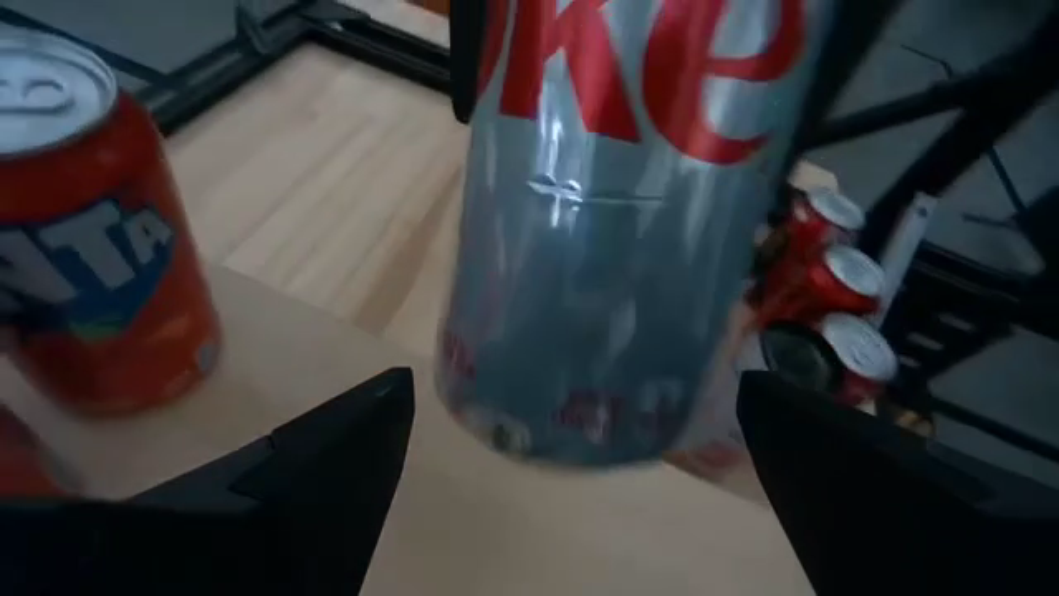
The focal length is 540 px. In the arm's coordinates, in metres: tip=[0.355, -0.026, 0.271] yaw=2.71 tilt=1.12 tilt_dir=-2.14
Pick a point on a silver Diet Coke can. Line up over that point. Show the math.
Silver Diet Coke can: pixel (641, 98)
Where the gripper would land: (582, 396)
Error right in the image ≈ -0.007 m, ignoring height (the point only appears right of the landing spot because of the viewpoint)
Error up in the image ≈ 0.021 m
Image right, in the arm's axes = (cos(yaw), sin(yaw)) = (cos(2.71), sin(2.71)) = (-0.908, 0.418)
Image up, in the arm's axes = (-sin(yaw), cos(yaw)) = (-0.418, -0.908)
Move = error right × image right + error up × image up = -0.007 × (-0.908, 0.418) + 0.021 × (-0.418, -0.908) = (-0.002, -0.022) m
Target = tip + move = (0.355, -0.026) + (-0.002, -0.022) = (0.353, -0.048) m
Length of the move = √((-0.002)² + (-0.022)²) = 0.022 m
Lined up already (within 0.02 m)? 0.022 ≥ 0.02, so no
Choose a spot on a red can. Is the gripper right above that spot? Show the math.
Red can: pixel (862, 348)
Where the gripper would land: (582, 396)
Error right in the image ≈ 0.266 m
Error up in the image ≈ 0.171 m
Image right, in the arm's axes = (cos(yaw), sin(yaw)) = (cos(2.71), sin(2.71)) = (-0.908, 0.418)
Image up, in the arm's axes = (-sin(yaw), cos(yaw)) = (-0.418, -0.908)
Move = error right × image right + error up × image up = 0.266 × (-0.908, 0.418) + 0.171 × (-0.418, -0.908) = (-0.313, -0.044) m
Target = tip + move = (0.355, -0.026) + (-0.313, -0.044) = (0.042, -0.070) m
Length of the move = √((-0.313)² + (-0.044)²) = 0.316 m
Lined up (within 0.02 m)? 0.316 ≥ 0.02, so no
